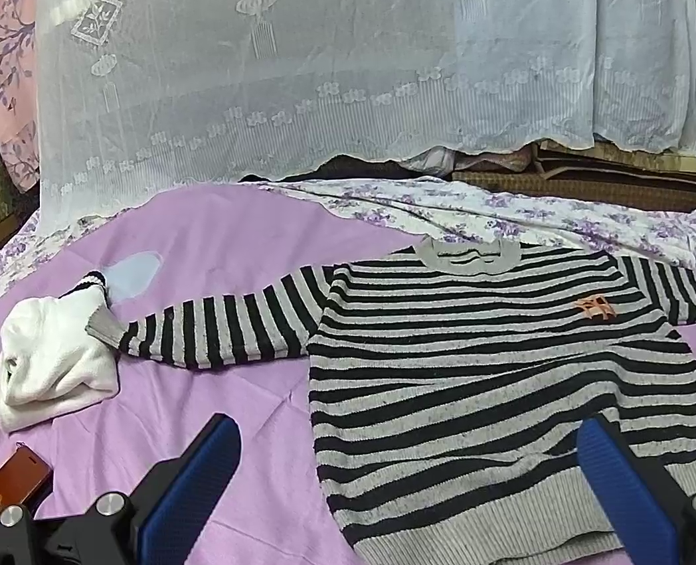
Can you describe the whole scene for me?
A black-and-grey striped sweater is laid out on a purple sheet, with a white bundled cloth to its left. Behind it are a floral fabric and a sheer pale curtain hanging down. Two gripper jaws with blue pads reach in from the bottom of the view.
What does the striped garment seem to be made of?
It seems to be made of a knitted fabric.
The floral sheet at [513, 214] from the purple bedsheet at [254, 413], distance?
52.4 centimeters.
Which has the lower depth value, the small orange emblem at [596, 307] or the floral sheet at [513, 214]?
The small orange emblem.
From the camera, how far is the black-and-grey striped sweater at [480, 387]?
35.1 centimeters.
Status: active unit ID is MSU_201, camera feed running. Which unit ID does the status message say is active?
The active unit ID is MSU_201.
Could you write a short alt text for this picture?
A striped sweater lies spread out on a purple sheet, with gripper jaws in the foreground.
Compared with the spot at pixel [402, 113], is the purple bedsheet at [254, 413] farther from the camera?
No.
